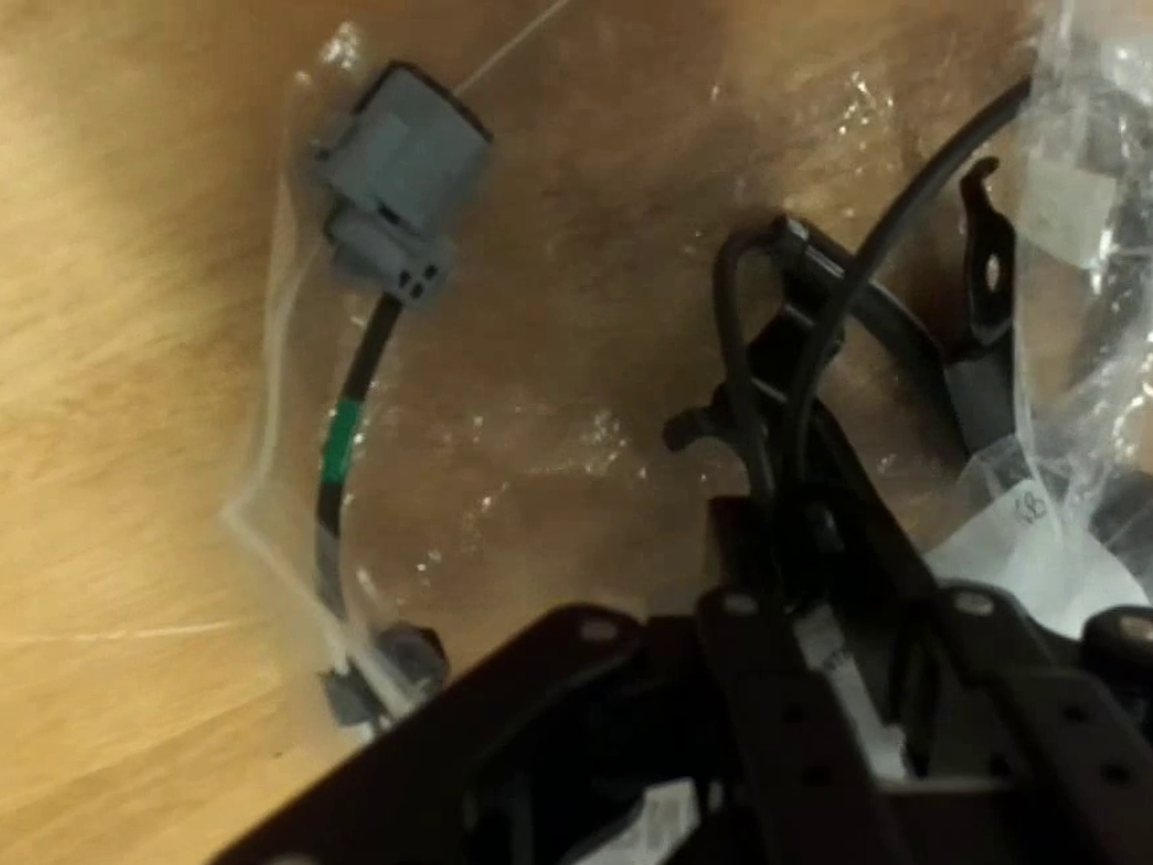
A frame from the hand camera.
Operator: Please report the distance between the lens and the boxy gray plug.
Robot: 161 millimeters
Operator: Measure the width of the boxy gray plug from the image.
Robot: 24 millimeters
